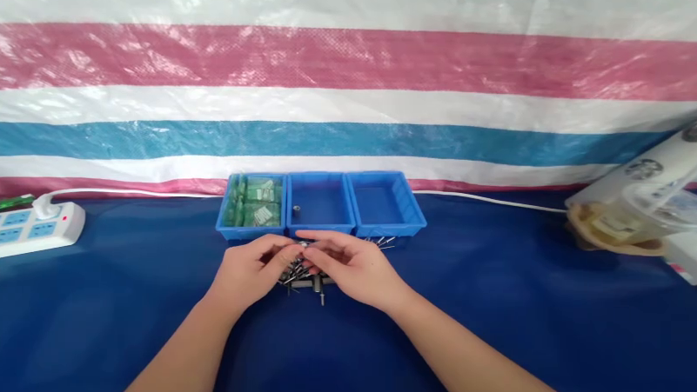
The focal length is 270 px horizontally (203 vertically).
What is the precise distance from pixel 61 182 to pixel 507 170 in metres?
0.752

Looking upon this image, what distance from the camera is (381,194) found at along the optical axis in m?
0.557

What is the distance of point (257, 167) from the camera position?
0.446 m

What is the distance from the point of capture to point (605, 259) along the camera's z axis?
49.5 cm

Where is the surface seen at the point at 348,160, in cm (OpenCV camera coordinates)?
(-0.3, -7.7, 47.5)

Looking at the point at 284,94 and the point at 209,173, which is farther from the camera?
the point at 209,173

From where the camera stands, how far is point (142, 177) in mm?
403

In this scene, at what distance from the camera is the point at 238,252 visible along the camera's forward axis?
0.924 ft

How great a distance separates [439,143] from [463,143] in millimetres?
34

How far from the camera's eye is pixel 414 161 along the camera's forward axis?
490 mm

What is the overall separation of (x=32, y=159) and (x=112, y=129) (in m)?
0.183

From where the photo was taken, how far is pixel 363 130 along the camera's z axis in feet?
1.368

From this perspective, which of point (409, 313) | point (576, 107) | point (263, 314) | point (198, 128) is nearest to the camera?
point (409, 313)

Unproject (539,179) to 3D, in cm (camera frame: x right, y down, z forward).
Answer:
(31.0, -3.2, 52.7)

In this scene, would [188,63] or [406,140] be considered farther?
[406,140]

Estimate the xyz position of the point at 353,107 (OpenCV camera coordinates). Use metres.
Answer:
(0.003, -0.154, 0.385)

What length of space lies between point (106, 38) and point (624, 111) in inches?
23.90

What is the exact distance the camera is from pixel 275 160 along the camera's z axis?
1.469ft

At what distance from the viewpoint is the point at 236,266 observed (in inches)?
10.75

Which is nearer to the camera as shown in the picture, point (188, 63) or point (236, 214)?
point (188, 63)

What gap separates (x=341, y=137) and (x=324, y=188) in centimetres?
12.2

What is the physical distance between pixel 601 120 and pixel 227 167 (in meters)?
0.522

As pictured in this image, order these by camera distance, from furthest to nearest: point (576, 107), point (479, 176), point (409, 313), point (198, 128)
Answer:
1. point (479, 176)
2. point (576, 107)
3. point (198, 128)
4. point (409, 313)
